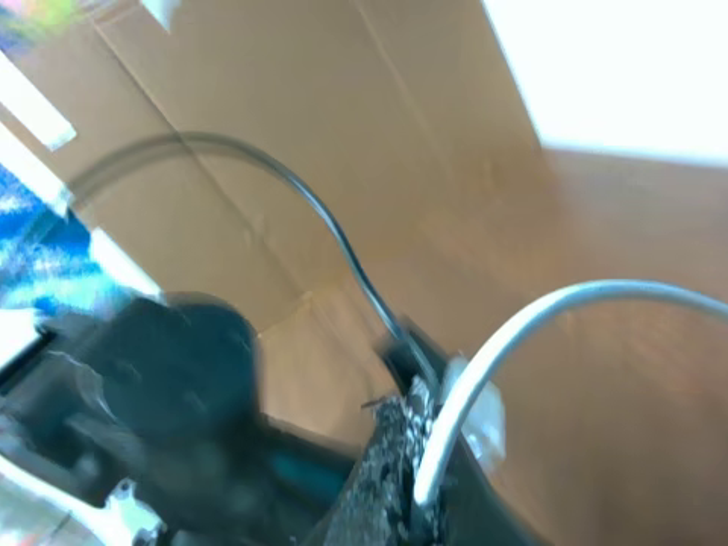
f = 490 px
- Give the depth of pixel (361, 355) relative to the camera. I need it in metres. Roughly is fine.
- 0.75 metres, roughly.
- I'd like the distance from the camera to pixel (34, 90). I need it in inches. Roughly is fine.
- 31 inches.
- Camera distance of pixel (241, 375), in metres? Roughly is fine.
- Roughly 0.19 metres.
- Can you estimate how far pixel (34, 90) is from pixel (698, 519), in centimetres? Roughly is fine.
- Straight line: 97 centimetres.
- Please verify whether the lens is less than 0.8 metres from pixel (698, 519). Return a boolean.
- true
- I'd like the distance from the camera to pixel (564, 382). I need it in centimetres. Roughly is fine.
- 50 centimetres, roughly.
